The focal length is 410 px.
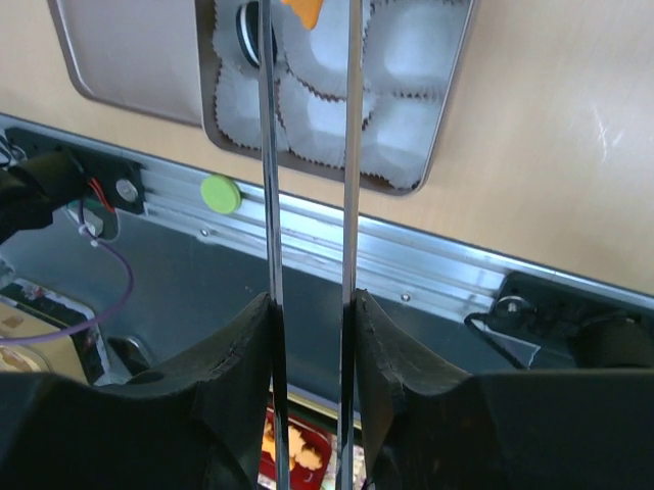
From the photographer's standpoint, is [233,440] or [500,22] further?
[500,22]

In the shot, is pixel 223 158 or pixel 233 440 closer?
pixel 233 440

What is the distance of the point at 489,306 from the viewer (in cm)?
38.6

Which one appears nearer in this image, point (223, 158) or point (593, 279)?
point (593, 279)

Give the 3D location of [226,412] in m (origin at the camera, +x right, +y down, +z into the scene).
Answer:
(-0.017, 0.028, 0.068)

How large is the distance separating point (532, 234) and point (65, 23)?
18.56 inches

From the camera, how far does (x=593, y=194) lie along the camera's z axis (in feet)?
0.969

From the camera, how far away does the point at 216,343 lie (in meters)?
0.094

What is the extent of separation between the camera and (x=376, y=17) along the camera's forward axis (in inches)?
10.22

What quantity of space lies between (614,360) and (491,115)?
8.07 inches

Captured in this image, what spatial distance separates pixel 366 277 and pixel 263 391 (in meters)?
0.326

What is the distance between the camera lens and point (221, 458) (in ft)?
0.219

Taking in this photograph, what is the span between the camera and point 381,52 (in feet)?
0.910

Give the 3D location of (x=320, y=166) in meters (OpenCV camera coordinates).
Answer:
(-0.007, -0.067, 0.330)

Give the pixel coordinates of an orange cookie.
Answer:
[302,10]

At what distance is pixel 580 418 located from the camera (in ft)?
0.103

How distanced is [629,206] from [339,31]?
9.70 inches

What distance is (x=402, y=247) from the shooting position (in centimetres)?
38.5
